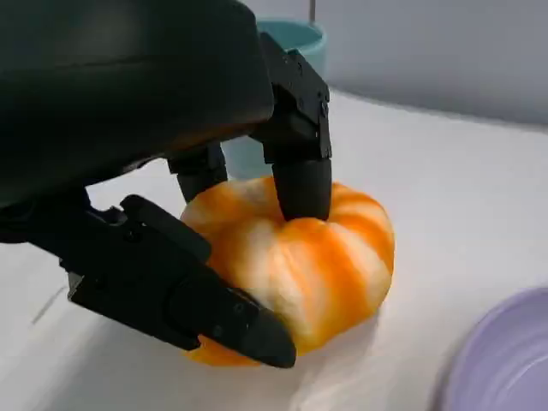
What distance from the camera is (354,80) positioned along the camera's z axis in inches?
14.87

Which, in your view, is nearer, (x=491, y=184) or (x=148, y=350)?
(x=148, y=350)

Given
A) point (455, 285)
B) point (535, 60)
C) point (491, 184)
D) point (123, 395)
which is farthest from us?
point (535, 60)

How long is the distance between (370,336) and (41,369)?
0.16 meters

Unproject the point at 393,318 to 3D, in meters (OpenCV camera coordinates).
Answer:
(0.057, 0.056, 0.168)

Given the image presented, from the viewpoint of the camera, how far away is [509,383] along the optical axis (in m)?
0.14

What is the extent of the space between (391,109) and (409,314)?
0.717ft

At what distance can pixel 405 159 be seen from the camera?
0.862 feet

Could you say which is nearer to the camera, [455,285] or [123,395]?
[123,395]

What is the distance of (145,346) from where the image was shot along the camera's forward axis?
16.2 centimetres

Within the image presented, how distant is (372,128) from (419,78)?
4.35 inches

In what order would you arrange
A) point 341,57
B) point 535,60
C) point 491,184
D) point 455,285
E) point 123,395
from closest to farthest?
point 123,395, point 455,285, point 491,184, point 535,60, point 341,57

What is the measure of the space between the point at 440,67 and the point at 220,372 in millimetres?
346

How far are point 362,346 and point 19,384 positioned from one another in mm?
159

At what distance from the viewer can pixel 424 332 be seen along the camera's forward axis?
0.16m

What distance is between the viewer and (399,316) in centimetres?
16.8

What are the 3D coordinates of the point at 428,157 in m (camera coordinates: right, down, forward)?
(0.118, -0.039, 0.264)

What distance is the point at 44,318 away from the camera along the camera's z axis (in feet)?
0.58

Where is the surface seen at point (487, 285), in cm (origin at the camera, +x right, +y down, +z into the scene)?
(11.2, 4.2, 17.9)

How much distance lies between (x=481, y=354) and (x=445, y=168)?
0.15 meters

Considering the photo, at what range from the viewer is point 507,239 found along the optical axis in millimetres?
202

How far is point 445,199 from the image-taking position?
0.23m

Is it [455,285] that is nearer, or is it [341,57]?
[455,285]
